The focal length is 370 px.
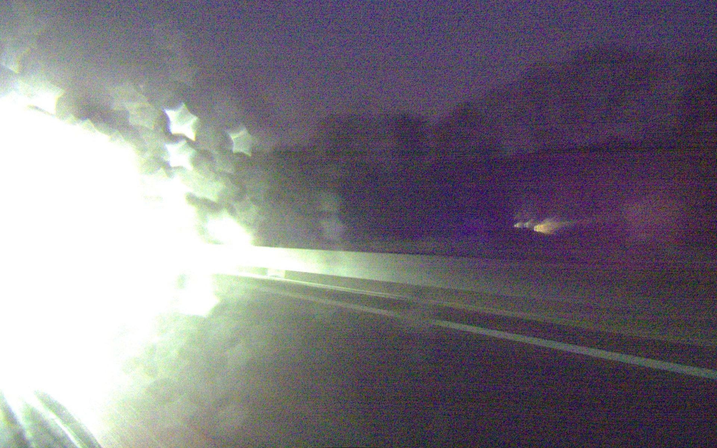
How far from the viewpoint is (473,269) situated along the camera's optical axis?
6.78 m

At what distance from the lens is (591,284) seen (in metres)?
5.52

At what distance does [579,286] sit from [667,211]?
26.0 meters

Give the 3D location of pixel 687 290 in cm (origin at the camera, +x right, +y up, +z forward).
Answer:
(432, -85, 481)

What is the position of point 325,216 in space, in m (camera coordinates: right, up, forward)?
(-3.57, 0.84, 48.84)

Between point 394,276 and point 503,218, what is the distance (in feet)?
90.1

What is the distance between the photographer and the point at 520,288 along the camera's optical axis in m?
6.16

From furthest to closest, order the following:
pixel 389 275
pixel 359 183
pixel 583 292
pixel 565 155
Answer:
pixel 359 183, pixel 565 155, pixel 389 275, pixel 583 292

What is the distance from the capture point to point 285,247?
1148 centimetres

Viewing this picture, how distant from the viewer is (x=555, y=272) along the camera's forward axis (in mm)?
5900

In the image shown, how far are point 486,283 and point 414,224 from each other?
105 feet

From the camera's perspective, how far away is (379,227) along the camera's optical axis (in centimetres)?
4151

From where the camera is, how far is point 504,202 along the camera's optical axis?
1308 inches

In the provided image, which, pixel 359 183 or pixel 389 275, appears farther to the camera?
pixel 359 183

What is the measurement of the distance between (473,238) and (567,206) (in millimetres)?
7430

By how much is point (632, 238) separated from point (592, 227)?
8.39ft

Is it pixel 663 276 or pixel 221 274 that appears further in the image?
pixel 221 274

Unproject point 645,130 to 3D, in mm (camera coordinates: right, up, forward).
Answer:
(29110, 8900, 37144)

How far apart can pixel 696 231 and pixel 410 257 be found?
26186 millimetres

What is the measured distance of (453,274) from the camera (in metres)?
7.02

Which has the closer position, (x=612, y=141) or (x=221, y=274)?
(x=221, y=274)

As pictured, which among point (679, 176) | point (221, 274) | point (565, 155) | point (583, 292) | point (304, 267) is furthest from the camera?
point (565, 155)

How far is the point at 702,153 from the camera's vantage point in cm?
3170
